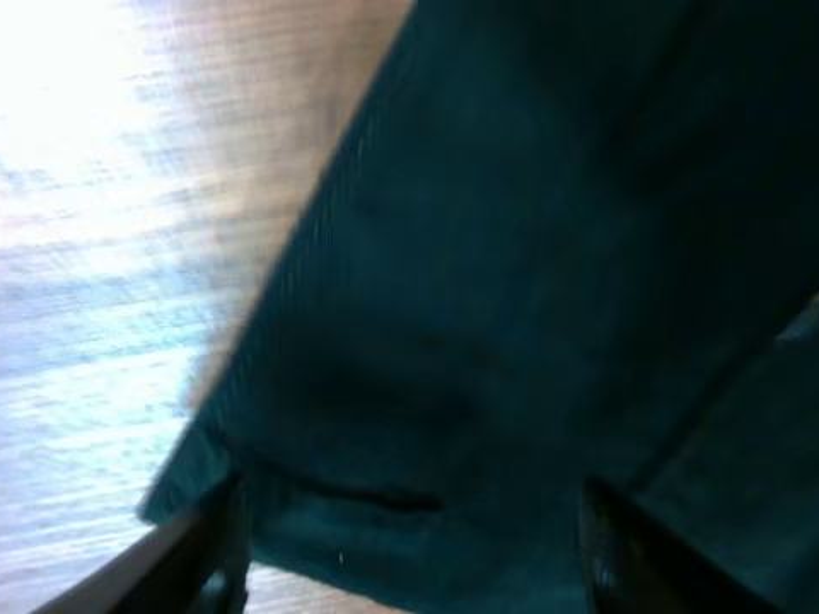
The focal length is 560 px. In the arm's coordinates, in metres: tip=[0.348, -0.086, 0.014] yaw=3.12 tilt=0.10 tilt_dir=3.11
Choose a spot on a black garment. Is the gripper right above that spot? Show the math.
Black garment: at (628, 169)
Spot straight below the gripper: (403, 412)
Offset right in the image ~ 0.041 m
Offset up in the image ~ 0.051 m
Image right, in the arm's axes = (cos(yaw), sin(yaw)) = (cos(3.12), sin(3.12)) = (-1.000, 0.022)
Image up, in the arm's axes = (-sin(yaw), cos(yaw)) = (-0.022, -1.000)
Move = offset right * image right + offset up * image up = 0.041 * (-1.000, 0.022) + 0.051 * (-0.022, -1.000) = (-0.042, -0.050) m
New position = tip + move = (0.348, -0.086) + (-0.042, -0.050) = (0.306, -0.136) m
Length of the move = sqrt((-0.042)**2 + (-0.050)**2) = 0.065 m
Lined up (within 0.02 m)? 0.065 >= 0.02, so no
